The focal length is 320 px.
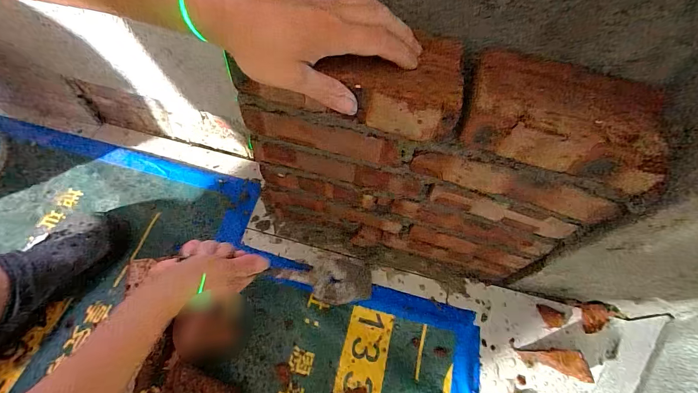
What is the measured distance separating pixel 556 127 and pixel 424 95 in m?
0.112

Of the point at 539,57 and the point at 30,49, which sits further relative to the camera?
the point at 30,49

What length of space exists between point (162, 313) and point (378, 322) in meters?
0.303

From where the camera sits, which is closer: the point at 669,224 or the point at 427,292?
the point at 669,224

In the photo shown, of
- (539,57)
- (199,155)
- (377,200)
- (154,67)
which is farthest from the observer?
(199,155)

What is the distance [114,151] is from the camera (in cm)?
64.0

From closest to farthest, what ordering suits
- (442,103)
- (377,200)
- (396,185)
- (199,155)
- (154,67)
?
1. (442,103)
2. (396,185)
3. (377,200)
4. (154,67)
5. (199,155)

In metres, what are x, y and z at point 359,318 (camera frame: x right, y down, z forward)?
(0.017, 0.192, 0.509)

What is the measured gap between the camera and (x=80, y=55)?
1.684 ft

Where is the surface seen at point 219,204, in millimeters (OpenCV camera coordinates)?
(-239, 15, 598)

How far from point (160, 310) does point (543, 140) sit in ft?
1.358

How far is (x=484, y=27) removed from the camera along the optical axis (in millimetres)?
311

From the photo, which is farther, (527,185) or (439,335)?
(439,335)

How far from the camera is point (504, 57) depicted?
31.3 centimetres

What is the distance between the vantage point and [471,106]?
28.2 cm

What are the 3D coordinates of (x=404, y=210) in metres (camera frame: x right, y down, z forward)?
(0.077, 0.020, 0.449)

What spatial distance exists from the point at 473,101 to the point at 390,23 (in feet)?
0.319

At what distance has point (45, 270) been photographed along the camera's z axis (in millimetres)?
471

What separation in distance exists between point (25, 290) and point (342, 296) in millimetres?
451

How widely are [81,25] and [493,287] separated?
0.741 meters

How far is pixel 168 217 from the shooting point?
57.9 centimetres

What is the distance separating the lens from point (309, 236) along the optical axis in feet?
1.898

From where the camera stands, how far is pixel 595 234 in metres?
0.345
